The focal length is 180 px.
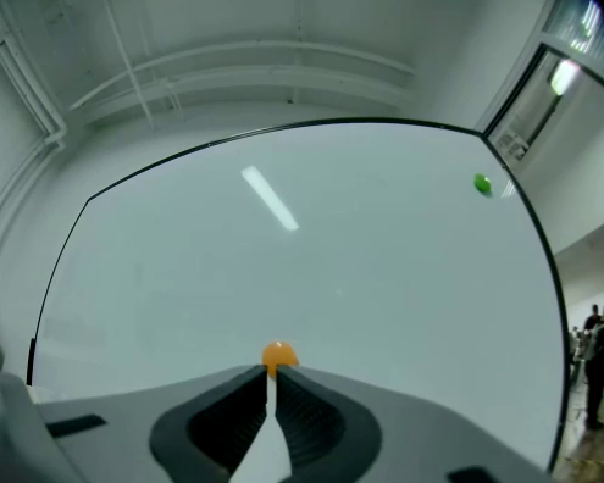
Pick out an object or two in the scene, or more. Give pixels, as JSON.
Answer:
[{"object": "green magnet", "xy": [481, 184]}]

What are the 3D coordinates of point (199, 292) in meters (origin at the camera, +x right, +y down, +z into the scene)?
(-0.115, 0.055, 0.181)

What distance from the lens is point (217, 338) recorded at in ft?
0.499

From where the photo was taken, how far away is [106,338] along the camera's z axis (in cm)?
15.8

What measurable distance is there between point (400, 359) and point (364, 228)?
130 mm

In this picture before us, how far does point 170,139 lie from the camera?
1268 mm

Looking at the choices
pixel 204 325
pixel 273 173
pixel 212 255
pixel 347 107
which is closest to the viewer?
pixel 204 325

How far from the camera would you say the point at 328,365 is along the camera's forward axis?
0.434 feet

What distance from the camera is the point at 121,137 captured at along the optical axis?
1.324 m

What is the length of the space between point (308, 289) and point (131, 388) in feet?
0.822

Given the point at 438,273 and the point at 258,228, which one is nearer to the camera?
the point at 438,273

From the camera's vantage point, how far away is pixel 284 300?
0.546 feet

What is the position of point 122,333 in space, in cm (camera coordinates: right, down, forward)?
(-24.4, 11.9, 16.1)

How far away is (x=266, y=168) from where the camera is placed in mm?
274

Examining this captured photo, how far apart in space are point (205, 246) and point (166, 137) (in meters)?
1.770

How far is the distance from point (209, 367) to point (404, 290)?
0.654ft

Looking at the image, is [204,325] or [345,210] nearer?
[204,325]

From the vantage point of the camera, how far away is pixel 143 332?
16.0cm
